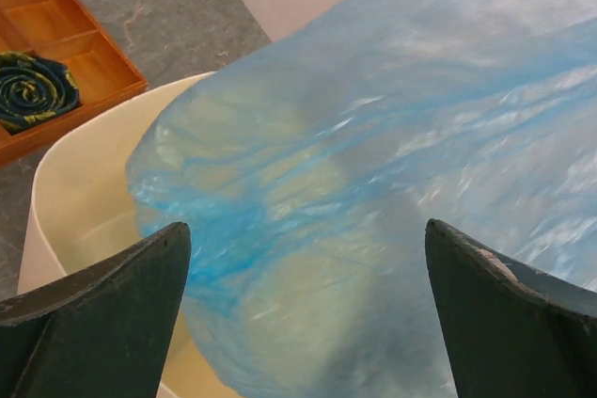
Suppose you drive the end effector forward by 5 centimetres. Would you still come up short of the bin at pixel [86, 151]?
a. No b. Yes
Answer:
b.
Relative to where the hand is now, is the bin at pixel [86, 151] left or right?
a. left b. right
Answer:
a.
